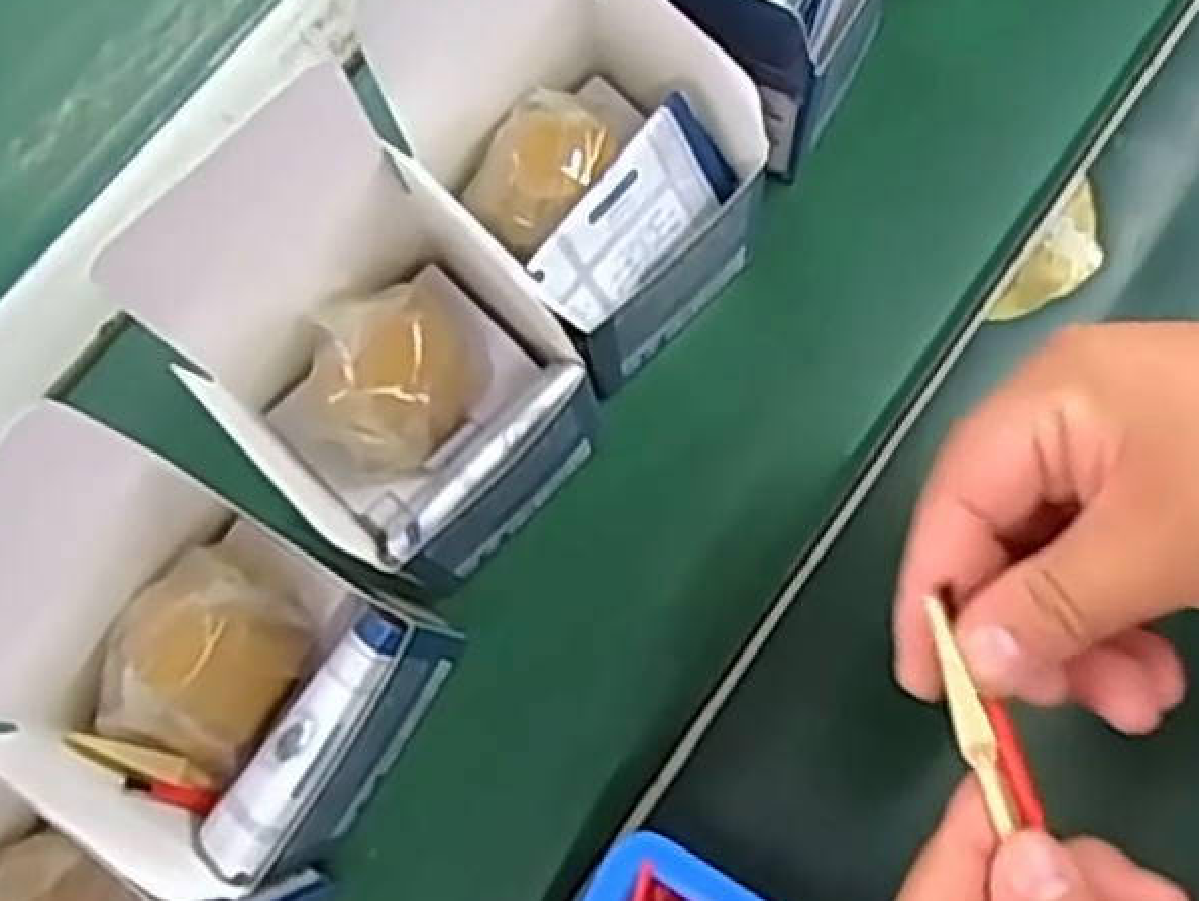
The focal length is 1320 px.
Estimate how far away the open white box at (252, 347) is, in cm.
40.7
